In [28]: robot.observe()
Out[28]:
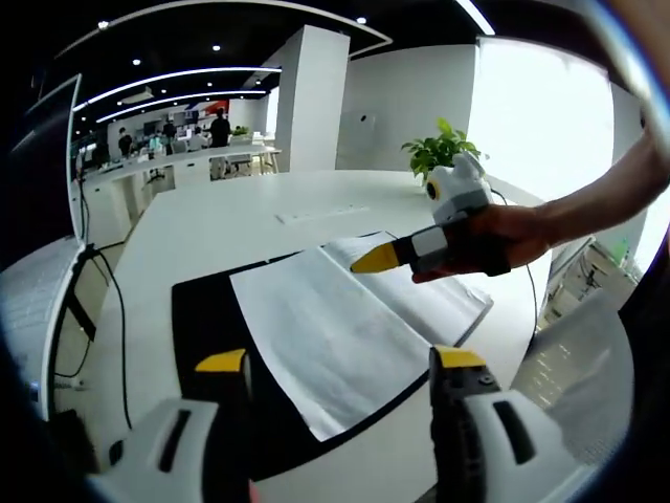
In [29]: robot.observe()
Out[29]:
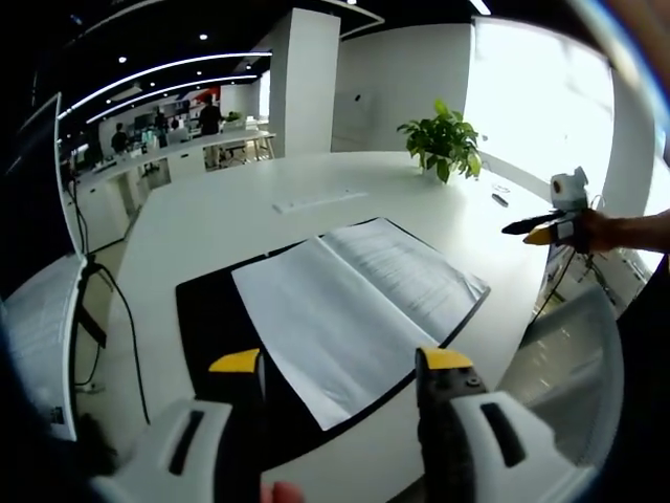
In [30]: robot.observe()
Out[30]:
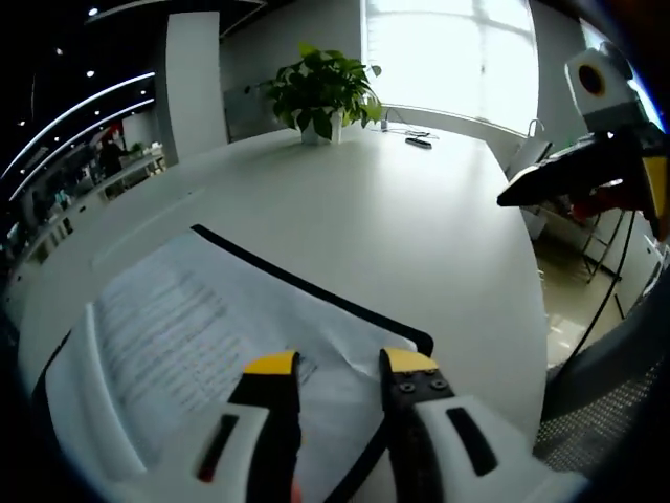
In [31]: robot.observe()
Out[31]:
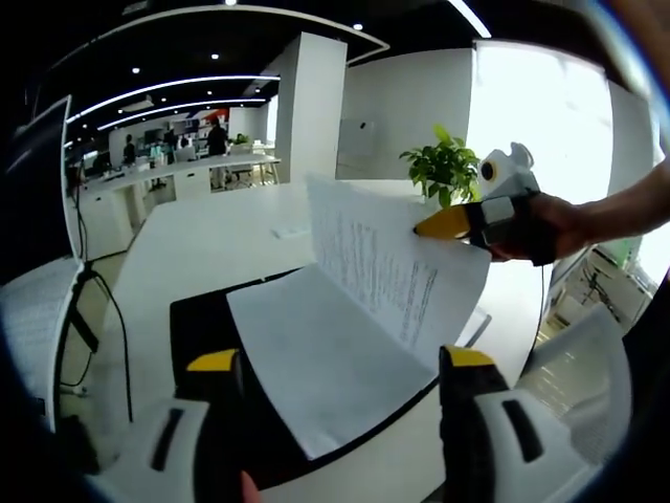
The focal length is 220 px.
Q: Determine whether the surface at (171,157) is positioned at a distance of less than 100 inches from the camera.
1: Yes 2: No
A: 2: No
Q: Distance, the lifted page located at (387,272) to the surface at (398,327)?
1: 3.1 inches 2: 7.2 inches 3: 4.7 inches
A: 1: 3.1 inches
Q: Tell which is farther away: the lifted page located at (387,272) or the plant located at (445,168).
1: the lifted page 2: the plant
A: 2: the plant
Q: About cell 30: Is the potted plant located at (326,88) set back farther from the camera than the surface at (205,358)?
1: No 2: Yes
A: 2: Yes
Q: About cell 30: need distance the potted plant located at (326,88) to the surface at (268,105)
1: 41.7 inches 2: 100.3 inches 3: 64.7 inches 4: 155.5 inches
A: 2: 100.3 inches
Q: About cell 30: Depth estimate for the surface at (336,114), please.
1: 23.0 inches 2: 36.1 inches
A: 1: 23.0 inches
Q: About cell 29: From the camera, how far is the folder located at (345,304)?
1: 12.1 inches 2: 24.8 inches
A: 1: 12.1 inches
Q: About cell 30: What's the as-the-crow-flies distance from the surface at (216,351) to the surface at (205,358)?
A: 0.4 inches
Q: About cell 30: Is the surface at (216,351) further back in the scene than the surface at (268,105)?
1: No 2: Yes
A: 1: No
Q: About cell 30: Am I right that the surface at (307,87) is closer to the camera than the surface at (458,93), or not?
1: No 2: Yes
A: 2: Yes
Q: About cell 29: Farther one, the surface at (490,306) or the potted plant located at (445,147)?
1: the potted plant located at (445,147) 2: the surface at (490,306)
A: 1: the potted plant located at (445,147)
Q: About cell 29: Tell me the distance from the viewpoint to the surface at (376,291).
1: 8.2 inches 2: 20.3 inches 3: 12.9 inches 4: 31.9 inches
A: 3: 12.9 inches
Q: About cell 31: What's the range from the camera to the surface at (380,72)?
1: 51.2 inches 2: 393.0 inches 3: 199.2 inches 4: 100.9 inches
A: 4: 100.9 inches
